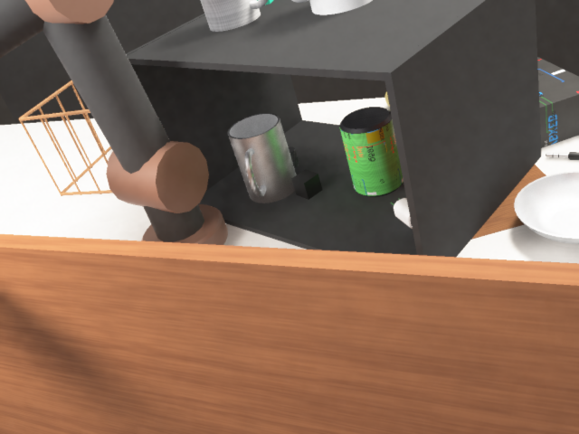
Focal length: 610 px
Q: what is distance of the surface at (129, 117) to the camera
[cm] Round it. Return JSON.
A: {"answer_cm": 75}
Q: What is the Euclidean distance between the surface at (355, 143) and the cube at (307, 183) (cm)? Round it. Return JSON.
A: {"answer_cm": 11}
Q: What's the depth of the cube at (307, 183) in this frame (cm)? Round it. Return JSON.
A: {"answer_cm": 90}
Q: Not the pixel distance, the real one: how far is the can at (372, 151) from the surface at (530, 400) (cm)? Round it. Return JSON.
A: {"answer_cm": 46}
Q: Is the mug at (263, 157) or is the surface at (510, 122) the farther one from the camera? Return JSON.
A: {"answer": "mug at (263, 157)"}
